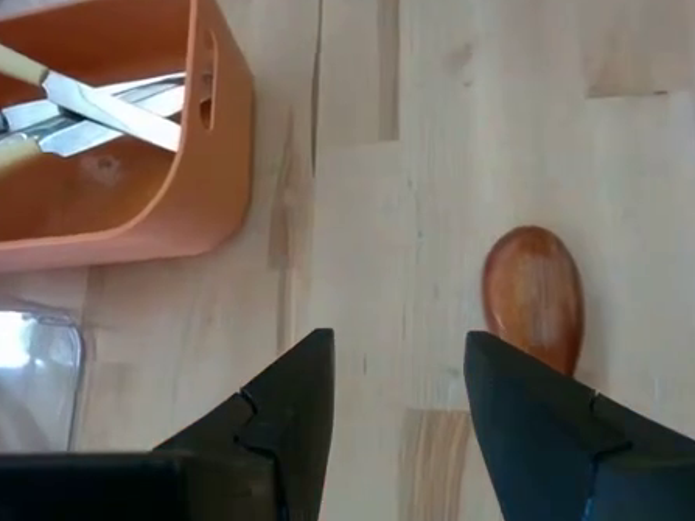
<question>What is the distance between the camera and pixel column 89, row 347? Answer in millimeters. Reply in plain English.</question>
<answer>I'd estimate 272 mm.</answer>
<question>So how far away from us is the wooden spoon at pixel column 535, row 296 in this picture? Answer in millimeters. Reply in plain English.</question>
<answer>207 mm.</answer>
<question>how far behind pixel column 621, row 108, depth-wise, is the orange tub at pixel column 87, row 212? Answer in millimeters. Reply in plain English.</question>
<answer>It's 61 mm farther away.</answer>
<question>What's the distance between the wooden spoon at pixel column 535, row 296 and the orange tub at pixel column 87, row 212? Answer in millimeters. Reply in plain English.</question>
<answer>Somewhere around 243 mm.</answer>
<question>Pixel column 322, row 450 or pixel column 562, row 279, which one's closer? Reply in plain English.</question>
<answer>Pixel column 322, row 450.</answer>
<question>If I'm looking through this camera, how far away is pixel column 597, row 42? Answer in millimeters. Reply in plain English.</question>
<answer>235 mm or so.</answer>
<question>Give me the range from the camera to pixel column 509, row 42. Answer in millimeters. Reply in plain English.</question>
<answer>I'd say 247 mm.</answer>
